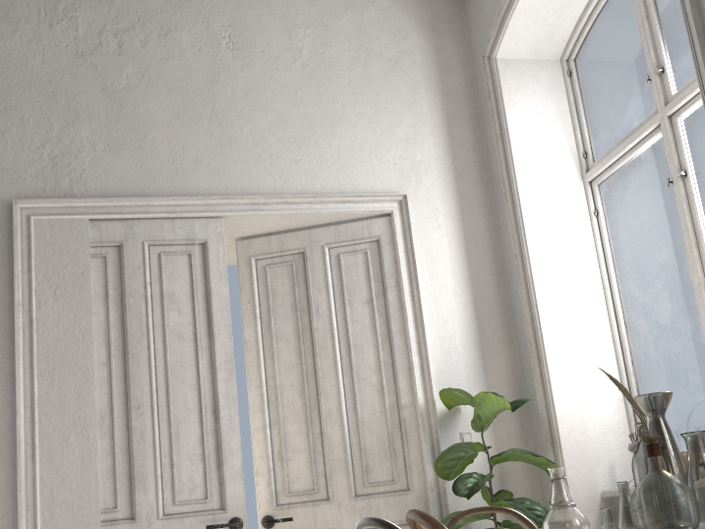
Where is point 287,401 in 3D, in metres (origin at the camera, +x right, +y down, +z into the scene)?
(-0.41, 0.86, 5.43)

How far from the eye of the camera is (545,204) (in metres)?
5.47

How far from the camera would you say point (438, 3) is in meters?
6.20

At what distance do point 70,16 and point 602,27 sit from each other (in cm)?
329

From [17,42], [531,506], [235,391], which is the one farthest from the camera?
[17,42]

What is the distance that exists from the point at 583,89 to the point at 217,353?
112 inches

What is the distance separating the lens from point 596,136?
551 centimetres

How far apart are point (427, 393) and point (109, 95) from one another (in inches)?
105

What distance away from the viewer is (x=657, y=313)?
492 centimetres

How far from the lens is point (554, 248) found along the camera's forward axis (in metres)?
5.38

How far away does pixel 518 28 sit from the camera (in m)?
5.57

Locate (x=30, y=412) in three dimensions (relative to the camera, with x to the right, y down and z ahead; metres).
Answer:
(-1.75, 0.81, 4.73)

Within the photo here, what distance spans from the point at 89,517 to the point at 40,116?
238 cm

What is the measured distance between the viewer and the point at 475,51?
19.8 ft

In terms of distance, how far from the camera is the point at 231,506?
15.9ft

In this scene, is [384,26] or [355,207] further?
[384,26]

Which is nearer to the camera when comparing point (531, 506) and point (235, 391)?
point (531, 506)

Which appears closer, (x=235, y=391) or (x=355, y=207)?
(x=235, y=391)

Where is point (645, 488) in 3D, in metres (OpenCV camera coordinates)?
(0.69, 0.52, 2.02)

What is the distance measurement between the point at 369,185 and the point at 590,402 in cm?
193

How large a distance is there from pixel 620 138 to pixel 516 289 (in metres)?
1.10

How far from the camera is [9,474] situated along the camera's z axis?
4611 mm

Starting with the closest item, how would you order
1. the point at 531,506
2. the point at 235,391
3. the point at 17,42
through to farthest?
the point at 531,506
the point at 235,391
the point at 17,42
